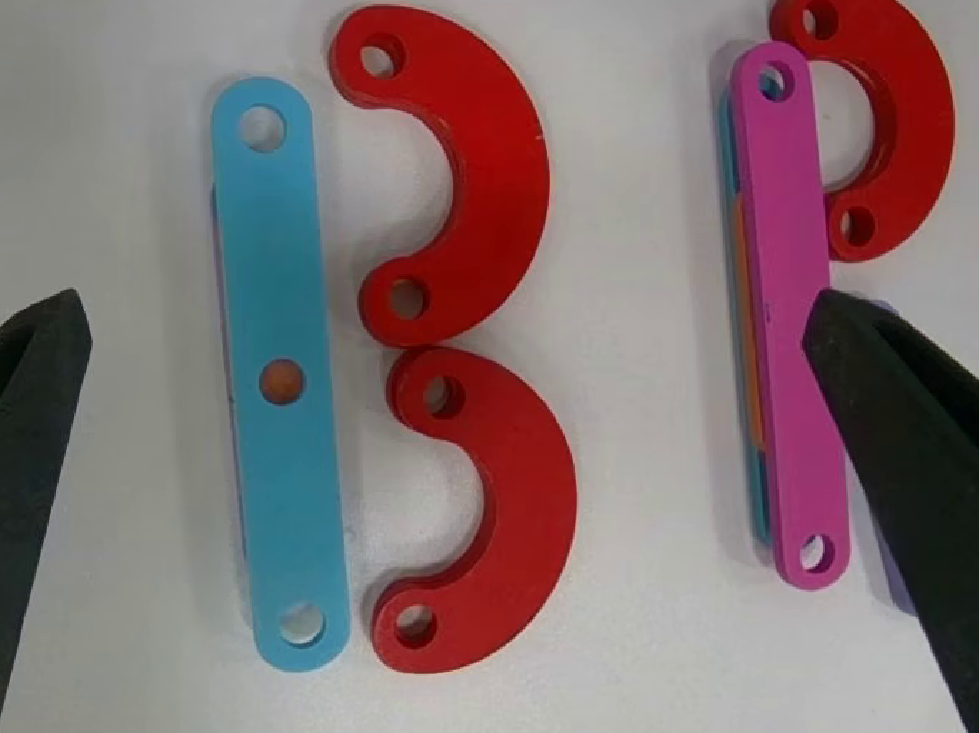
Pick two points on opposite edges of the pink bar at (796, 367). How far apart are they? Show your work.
True span ≈ 13.0 cm
Endpoints: (767, 43), (817, 588)
Span in the image = √((817 − 767)² + (588 − 43)²) = 547 px
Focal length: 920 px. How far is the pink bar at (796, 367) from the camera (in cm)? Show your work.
Depth = focal length × true span ÷ span in the image = 920 × 13.0 ÷ 547 = 21.9 cm
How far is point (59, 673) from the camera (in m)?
0.188
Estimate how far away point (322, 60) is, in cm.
19.6
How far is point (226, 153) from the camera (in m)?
0.182
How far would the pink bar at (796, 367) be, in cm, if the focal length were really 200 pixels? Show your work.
Depth = focal length × true span ÷ span in the image = 200 × 13.0 ÷ 547 = 4.8 cm
